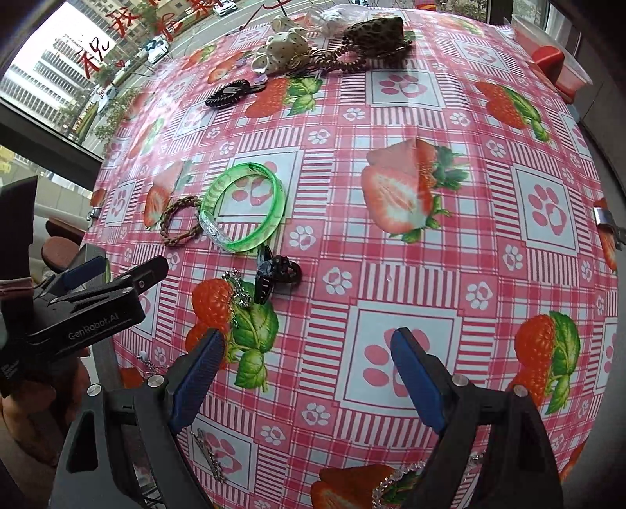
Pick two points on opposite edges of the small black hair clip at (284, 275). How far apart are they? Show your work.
Physical size: about 3.1 cm
Opposite edges: (256, 273), (301, 277)
Apparent size = sqrt((301 - 256)^2 + (277 - 273)^2) = 45 px
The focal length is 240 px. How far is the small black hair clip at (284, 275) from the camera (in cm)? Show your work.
Distance from the camera = focal length * physical size / apparent size = 240 * 3.1 / 45 = 16.5 cm
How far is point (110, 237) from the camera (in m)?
0.268
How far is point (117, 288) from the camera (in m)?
0.115
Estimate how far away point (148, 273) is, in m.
0.147
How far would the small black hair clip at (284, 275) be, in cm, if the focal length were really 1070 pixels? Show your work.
Distance from the camera = focal length * physical size / apparent size = 1070 * 3.1 / 45 = 73.7 cm
